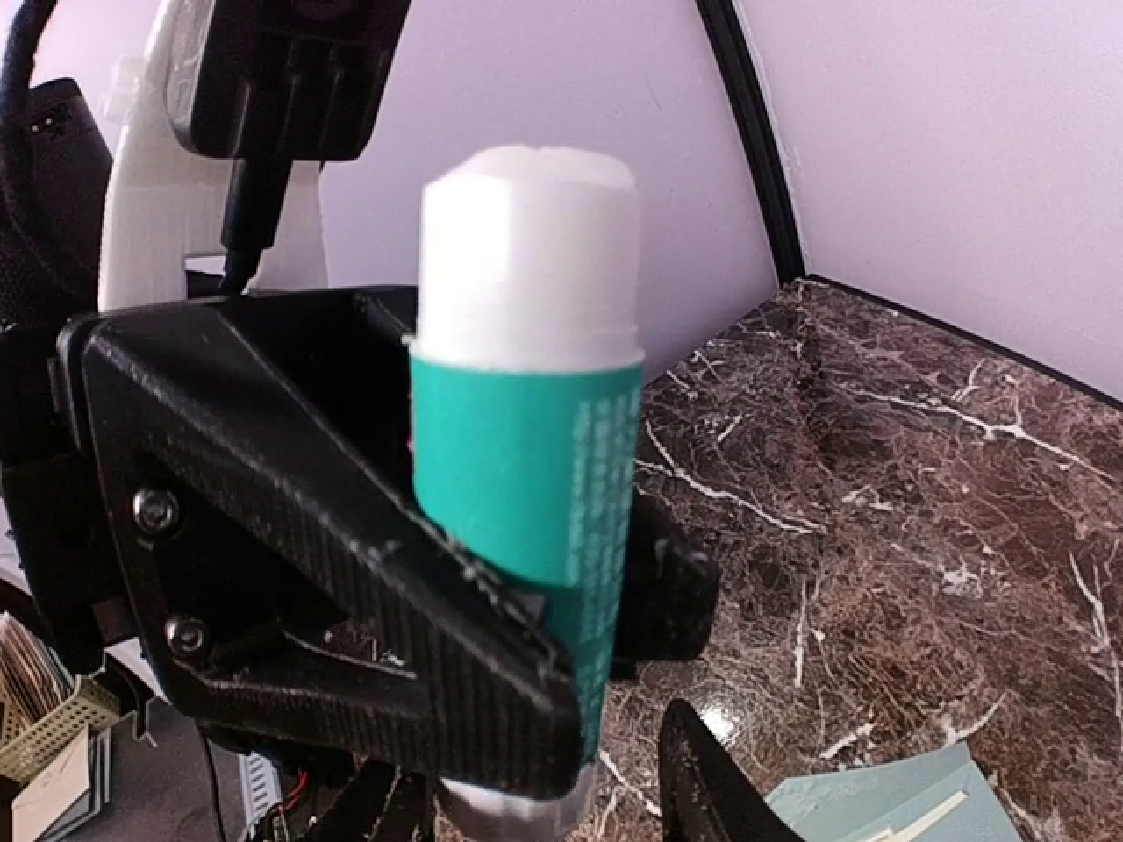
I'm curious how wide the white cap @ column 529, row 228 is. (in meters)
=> Something like 0.019 m.
